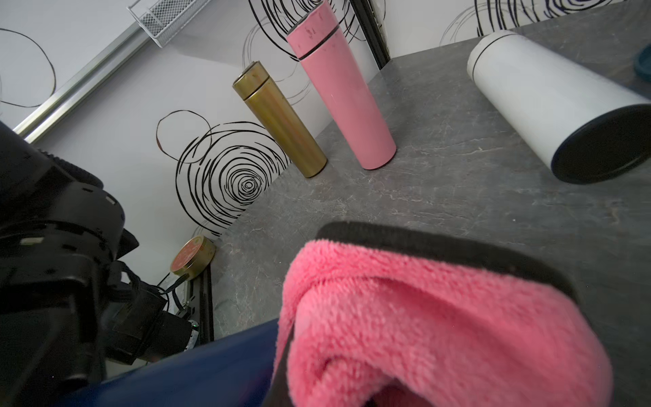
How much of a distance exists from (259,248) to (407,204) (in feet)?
0.945

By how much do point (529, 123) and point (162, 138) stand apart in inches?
25.86

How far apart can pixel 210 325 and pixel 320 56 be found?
0.420m

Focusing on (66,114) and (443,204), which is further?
(66,114)

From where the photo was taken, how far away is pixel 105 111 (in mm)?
477

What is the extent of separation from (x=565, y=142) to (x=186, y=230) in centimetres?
71.6

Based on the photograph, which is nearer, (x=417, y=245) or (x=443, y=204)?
(x=417, y=245)

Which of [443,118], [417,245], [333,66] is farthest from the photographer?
[443,118]

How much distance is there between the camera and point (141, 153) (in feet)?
1.728

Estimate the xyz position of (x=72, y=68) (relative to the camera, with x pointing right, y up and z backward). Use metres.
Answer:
(-0.477, 0.243, -0.439)

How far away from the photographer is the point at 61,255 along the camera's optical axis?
117 mm

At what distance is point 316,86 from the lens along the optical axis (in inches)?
12.30

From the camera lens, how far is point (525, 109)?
0.220 meters

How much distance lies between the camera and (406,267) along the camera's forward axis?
0.060 metres

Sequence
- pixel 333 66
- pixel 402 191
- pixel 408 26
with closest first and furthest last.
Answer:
pixel 333 66
pixel 402 191
pixel 408 26

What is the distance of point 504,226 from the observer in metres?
0.213

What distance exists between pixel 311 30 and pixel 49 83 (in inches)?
21.00

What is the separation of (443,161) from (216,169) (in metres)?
0.536

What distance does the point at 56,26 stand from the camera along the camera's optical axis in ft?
1.363

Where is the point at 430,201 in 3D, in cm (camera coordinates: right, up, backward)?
(13.7, 0.2, -27.9)

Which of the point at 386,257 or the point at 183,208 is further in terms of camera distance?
the point at 183,208

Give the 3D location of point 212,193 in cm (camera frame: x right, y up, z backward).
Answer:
(-29.0, 2.4, -61.9)

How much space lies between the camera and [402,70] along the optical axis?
1.841ft
